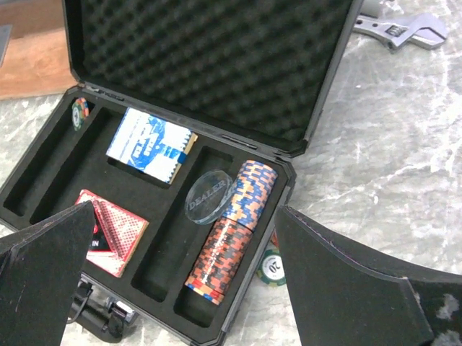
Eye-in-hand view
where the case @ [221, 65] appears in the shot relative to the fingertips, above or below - above
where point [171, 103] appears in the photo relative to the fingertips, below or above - above
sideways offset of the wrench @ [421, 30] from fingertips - right 30.1 cm
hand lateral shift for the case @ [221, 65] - right 3.5 cm
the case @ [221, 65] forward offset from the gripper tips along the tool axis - 23.3 cm
